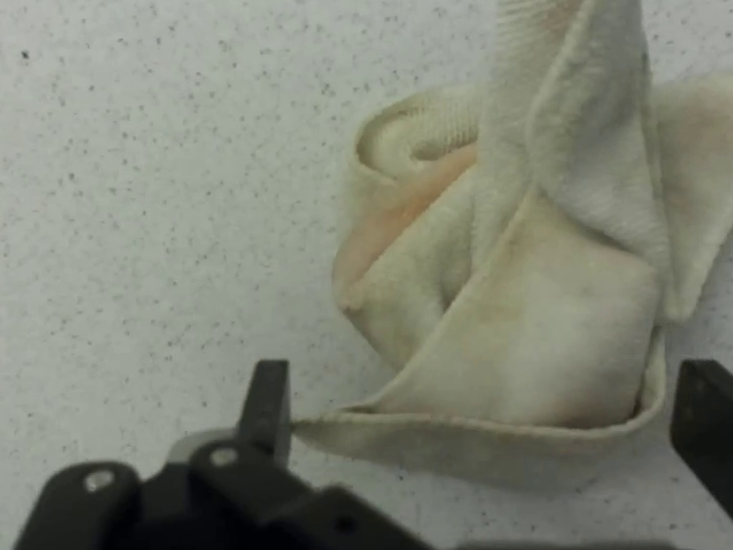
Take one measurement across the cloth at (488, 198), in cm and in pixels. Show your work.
Real size ~ 12.1 cm
Opposite edges: (357, 132), (695, 303)
Size in pixels = sqrt((695 - 357)**2 + (303 - 132)**2) = 379 px
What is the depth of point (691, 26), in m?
0.221
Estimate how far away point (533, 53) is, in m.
0.181
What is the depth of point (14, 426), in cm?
32.3
